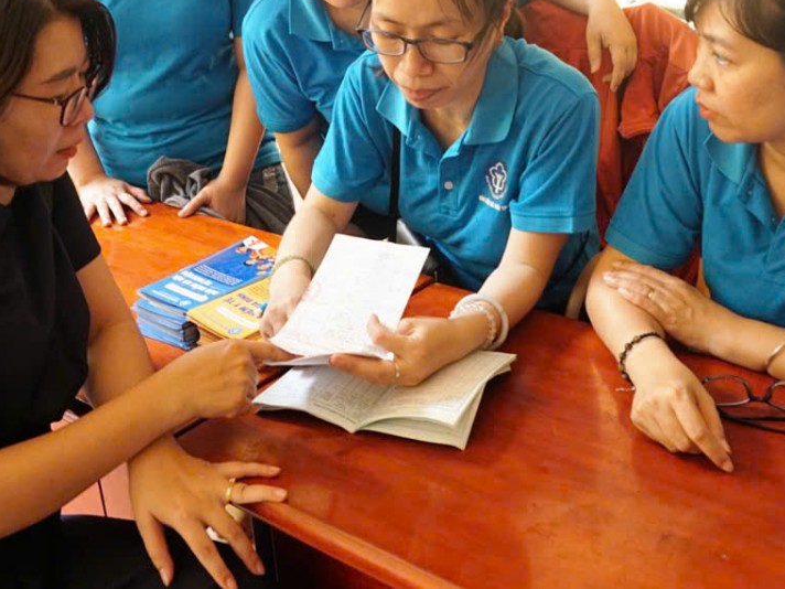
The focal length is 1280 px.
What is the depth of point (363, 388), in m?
1.40
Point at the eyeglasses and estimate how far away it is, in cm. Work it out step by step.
Position in the image: (423, 46)
Edges: (359, 39), (472, 50)
Size in pixels = sqrt((472 - 359)^2 + (50 - 39)^2) = 114 px
Actual size: about 13.7 cm
Depth = focal length * actual size / size in pixels = 1280 * 13.7 / 114 = 153.8 cm
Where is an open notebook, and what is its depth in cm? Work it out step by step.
Position in the image: (394, 404)
Edges: (254, 402), (511, 366)
Size in pixels = sqrt((511 - 254)^2 + (402 - 366)^2) = 260 px
Actual size: about 27.8 cm
Depth = focal length * actual size / size in pixels = 1280 * 27.8 / 260 = 136.9 cm
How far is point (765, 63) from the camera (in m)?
1.34
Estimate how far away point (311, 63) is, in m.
2.00
